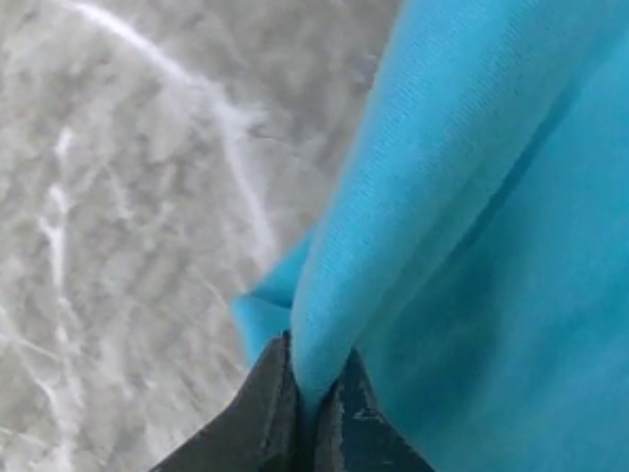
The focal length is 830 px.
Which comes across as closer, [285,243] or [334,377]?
[334,377]

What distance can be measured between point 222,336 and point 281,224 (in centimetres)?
3.2

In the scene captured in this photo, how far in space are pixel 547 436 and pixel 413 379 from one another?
3.0 centimetres

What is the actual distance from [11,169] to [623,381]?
0.535 feet

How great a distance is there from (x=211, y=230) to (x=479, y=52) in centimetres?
10.2

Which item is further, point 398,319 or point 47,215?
point 47,215

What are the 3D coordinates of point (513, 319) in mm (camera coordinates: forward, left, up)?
(173, -42, -18)

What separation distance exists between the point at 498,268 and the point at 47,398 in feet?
0.40

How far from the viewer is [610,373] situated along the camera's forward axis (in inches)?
6.62

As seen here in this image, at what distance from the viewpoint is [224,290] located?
0.696 ft

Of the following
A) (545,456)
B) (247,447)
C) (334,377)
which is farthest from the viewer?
(545,456)

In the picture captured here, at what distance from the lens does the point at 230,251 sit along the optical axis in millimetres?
212

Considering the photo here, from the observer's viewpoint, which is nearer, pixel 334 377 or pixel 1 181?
pixel 334 377

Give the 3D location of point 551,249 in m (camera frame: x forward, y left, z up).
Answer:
(0.171, -0.049, -0.003)

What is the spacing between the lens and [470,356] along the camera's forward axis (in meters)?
0.17

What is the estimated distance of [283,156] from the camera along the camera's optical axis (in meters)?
0.21

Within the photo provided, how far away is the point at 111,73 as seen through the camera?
0.730ft

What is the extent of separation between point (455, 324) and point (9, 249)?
12.2cm

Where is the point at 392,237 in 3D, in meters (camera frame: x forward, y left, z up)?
(0.133, -0.013, 0.000)

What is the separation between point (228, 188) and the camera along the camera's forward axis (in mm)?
214

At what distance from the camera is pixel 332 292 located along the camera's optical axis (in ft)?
0.44

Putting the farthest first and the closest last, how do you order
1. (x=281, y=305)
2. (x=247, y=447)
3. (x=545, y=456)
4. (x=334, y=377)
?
1. (x=281, y=305)
2. (x=545, y=456)
3. (x=334, y=377)
4. (x=247, y=447)

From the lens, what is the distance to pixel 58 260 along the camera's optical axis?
222 millimetres
